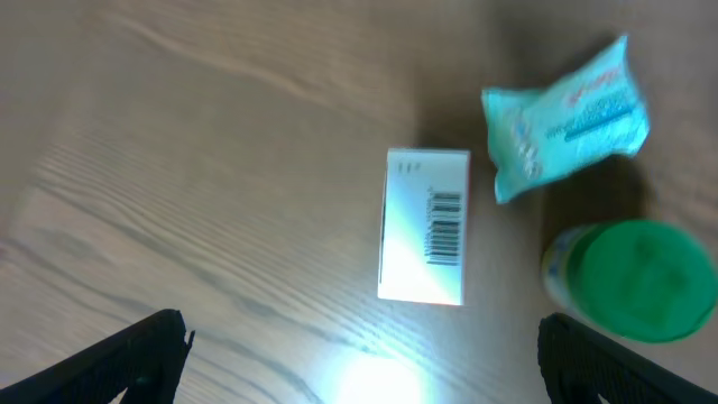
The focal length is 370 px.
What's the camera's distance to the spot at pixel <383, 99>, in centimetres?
32
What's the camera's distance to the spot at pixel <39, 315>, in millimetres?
371
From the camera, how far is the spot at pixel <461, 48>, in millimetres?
313
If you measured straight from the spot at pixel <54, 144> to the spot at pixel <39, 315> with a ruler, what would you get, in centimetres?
18
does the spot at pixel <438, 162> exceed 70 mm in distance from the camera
yes
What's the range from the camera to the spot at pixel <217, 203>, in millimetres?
345
